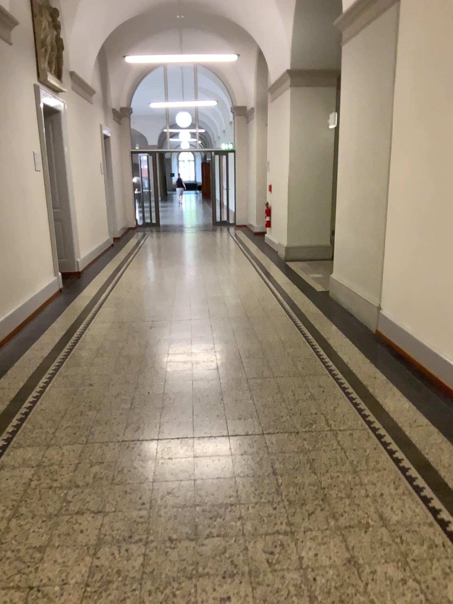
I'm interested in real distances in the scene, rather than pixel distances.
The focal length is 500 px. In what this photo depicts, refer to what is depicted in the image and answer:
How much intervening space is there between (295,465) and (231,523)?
55cm

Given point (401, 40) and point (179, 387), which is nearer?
point (179, 387)

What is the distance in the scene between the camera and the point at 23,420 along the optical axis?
3.06 metres

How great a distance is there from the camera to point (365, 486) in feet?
7.81

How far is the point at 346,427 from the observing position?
2.94m

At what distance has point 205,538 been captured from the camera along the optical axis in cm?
206

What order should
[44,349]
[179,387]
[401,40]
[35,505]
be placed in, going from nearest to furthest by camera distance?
1. [35,505]
2. [179,387]
3. [401,40]
4. [44,349]

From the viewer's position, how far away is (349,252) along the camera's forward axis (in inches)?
195

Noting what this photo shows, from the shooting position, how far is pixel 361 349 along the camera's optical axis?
164 inches

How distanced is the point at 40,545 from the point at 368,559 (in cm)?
131

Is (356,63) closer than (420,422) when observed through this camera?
No

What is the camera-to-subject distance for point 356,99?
4.58 meters

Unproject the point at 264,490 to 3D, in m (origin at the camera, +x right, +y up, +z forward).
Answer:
(0.17, -0.90, 2.36)

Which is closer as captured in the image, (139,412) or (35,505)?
(35,505)

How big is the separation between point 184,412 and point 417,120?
2671 millimetres

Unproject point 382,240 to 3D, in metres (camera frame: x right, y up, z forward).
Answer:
(1.39, 0.54, 4.48)

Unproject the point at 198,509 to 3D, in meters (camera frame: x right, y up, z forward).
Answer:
(-0.13, -0.94, 2.23)

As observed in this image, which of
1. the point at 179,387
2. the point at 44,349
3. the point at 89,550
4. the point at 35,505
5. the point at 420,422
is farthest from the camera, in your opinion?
the point at 44,349

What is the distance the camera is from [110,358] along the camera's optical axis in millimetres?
4082

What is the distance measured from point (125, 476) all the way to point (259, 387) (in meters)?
1.31

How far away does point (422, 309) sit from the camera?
379 centimetres

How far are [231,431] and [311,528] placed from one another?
89cm

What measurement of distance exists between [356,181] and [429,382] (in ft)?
6.73
